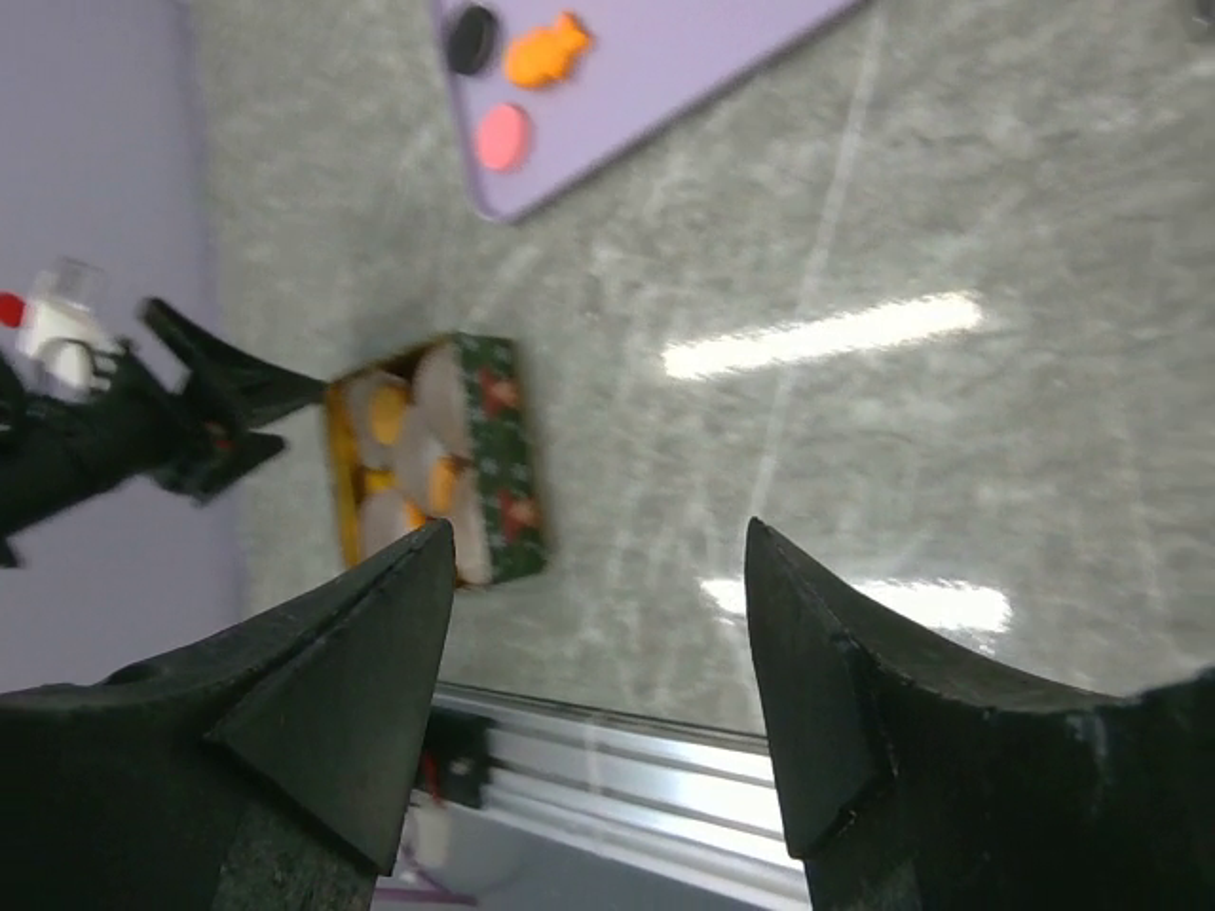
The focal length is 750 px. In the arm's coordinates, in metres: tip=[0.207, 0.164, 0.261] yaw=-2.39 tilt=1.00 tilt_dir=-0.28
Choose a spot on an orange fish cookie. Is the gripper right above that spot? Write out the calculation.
Orange fish cookie: pixel (542, 55)
Going straight down, the gripper lands at: (955, 460)
Gap right in the image ≈ -0.243 m
Gap up in the image ≈ 0.244 m
Image right, in the arm's axes = (cos(yaw), sin(yaw)) = (cos(-2.39), sin(-2.39)) = (-0.731, -0.683)
Image up, in the arm's axes = (-sin(yaw), cos(yaw)) = (0.683, -0.731)
Move = gap right × image right + gap up × image up = -0.243 × (-0.731, -0.683) + 0.244 × (0.683, -0.731) = (0.344, -0.012) m
Target = tip + move = (0.207, 0.164) + (0.344, -0.012) = (0.551, 0.152) m
Distance to move = √(0.344² + (-0.012)²) = 0.344 m
Lined up (within 0.02 m)? 0.344 ≥ 0.02, so no
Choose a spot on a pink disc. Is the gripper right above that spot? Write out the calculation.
Pink disc: pixel (504, 133)
Going straight down, the gripper lands at: (955, 460)
Gap right in the image ≈ -0.288 m
Gap up in the image ≈ 0.207 m
Image right, in the arm's axes = (cos(yaw), sin(yaw)) = (cos(-2.39), sin(-2.39)) = (-0.731, -0.683)
Image up, in the arm's axes = (-sin(yaw), cos(yaw)) = (0.683, -0.731)
Move = gap right × image right + gap up × image up = -0.288 × (-0.731, -0.683) + 0.207 × (0.683, -0.731) = (0.352, 0.045) m
Target = tip + move = (0.207, 0.164) + (0.352, 0.045) = (0.559, 0.209) m
Distance to move = √(0.352² + 0.045²) = 0.355 m
Lined up (within 0.02 m)? 0.355 ≥ 0.02, so no
